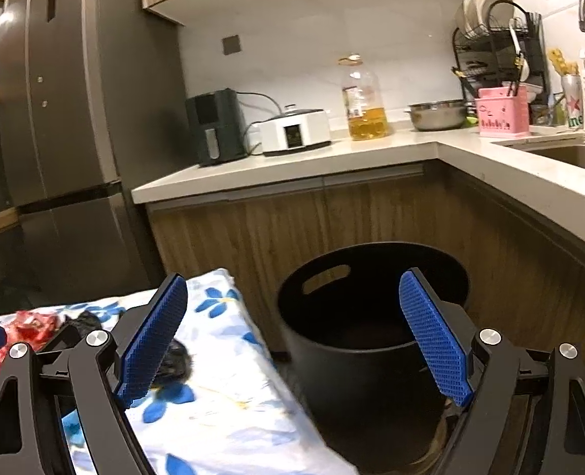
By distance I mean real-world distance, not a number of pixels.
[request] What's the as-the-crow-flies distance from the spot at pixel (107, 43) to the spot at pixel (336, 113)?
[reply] 99.2 cm
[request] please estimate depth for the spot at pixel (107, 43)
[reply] About 76.3 cm from the camera.
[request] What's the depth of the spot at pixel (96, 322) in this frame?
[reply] I'd estimate 38.2 cm.
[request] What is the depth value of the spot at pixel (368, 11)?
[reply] Estimated at 108.0 cm.
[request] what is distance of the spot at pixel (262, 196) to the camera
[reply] 90.7 cm, roughly.
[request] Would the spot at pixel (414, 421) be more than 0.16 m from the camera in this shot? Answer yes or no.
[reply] yes
